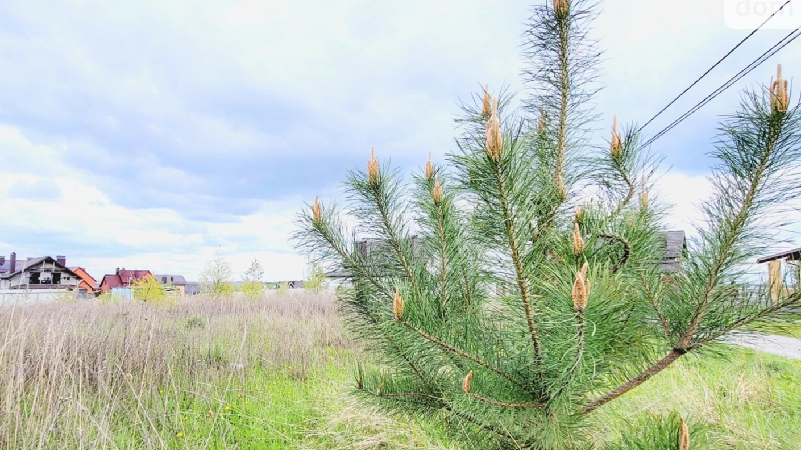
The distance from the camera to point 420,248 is 6 ft.
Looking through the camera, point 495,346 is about 6 ft away.
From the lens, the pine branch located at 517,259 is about 5 ft away.
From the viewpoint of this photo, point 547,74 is 7 ft away.
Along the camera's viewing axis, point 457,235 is 6 ft out.
